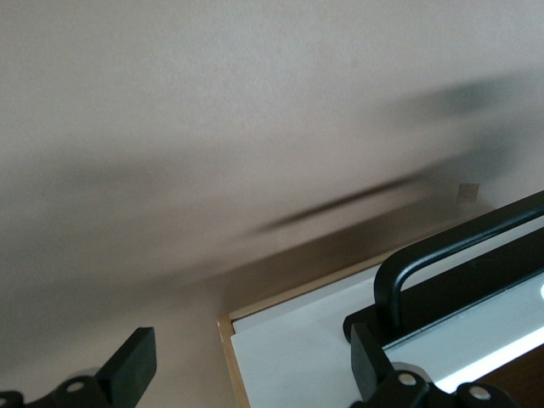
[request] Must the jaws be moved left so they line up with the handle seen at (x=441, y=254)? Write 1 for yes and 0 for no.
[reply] 0
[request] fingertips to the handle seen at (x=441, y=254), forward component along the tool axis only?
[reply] The handle seen at (x=441, y=254) is 28 mm ahead.
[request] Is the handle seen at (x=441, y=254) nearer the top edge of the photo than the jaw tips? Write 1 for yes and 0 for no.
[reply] 1.
